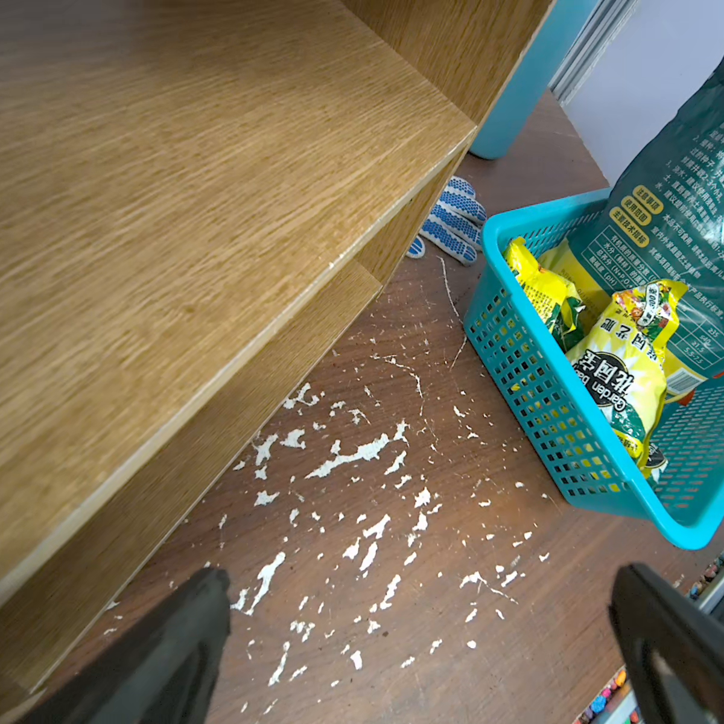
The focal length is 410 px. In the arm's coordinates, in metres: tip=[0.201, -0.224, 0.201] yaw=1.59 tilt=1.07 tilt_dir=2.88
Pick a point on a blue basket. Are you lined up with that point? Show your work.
Blue basket: pixel (713, 433)
Going straight down, the gripper lands at: (273, 604)
Error right in the image ≈ 0.368 m
Error up in the image ≈ 0.131 m
Image right, in the arm's axes = (cos(yaw), sin(yaw)) = (cos(1.59), sin(1.59)) = (-0.019, 1.000)
Image up, in the arm's axes = (-sin(yaw), cos(yaw)) = (-1.000, -0.019)
Move = error right × image right + error up × image up = 0.368 × (-0.019, 1.000) + 0.131 × (-1.000, -0.019) = (-0.138, 0.366) m
Target = tip + move = (0.201, -0.224) + (-0.138, 0.366) = (0.063, 0.142) m
Length of the move = √((-0.138)² + 0.366²) = 0.391 m
Lined up (within 0.02 m)? 0.391 ≥ 0.02, so no
